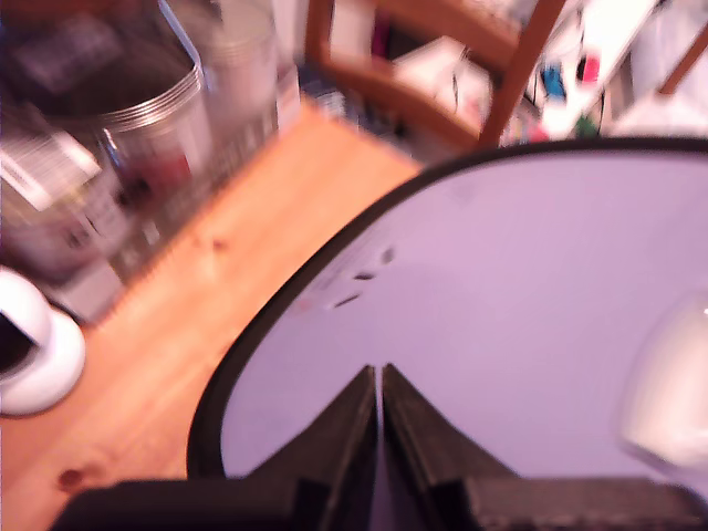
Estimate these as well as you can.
### please estimate depth for the spot at (431, 443)
A. 6.1 centimetres B. 8.9 centimetres C. 13.0 centimetres D. 19.0 centimetres
B

### Work out how far the spot at (350, 403) is from the camera's viewpoint.
A. 10.7 centimetres B. 18.7 centimetres C. 32.8 centimetres
A

### Could you estimate how far the spot at (414, 485) is from the camera?
A. 5.5 centimetres B. 8.4 centimetres
B

### How far does the spot at (358, 500) lie from the point of view of this shot?
A. 2.2 centimetres B. 4.6 centimetres C. 1.0 centimetres D. 9.7 centimetres
D

